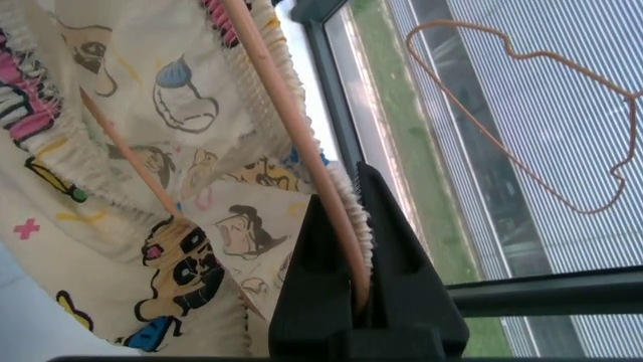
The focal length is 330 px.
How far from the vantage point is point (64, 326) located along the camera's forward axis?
605 mm

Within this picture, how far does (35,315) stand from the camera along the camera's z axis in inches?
22.77

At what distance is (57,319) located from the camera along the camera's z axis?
0.602 m
